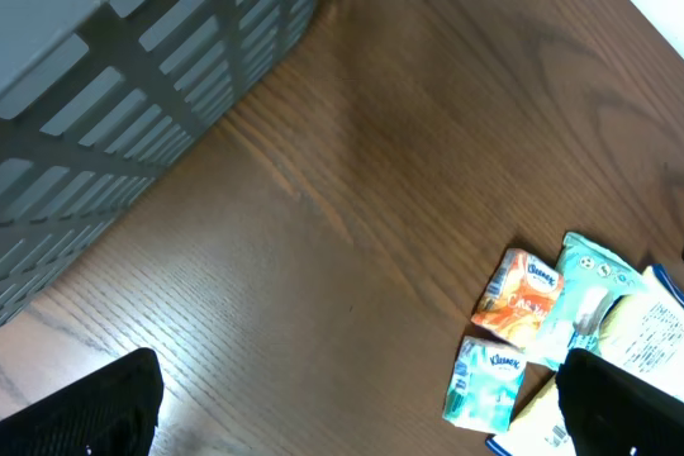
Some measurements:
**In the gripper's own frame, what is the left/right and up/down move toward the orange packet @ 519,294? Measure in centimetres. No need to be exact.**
right 14 centimetres / down 13 centimetres

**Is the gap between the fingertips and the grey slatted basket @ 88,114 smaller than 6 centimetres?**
no

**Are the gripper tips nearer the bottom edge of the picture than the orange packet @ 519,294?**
yes

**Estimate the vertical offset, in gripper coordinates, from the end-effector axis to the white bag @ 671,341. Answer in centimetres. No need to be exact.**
down 17 centimetres

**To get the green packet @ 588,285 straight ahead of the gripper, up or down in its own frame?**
down

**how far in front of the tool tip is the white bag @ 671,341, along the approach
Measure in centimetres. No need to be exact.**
20 centimetres

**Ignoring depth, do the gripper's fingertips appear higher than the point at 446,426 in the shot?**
yes

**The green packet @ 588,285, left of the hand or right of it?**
right

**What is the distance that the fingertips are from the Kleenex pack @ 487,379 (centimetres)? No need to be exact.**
28 centimetres

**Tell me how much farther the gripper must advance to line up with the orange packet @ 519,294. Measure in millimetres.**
212 millimetres

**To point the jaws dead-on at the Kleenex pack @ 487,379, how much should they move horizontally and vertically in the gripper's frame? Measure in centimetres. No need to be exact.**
right 11 centimetres / down 19 centimetres

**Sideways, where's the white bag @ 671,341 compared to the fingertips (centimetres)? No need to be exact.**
right 27 centimetres

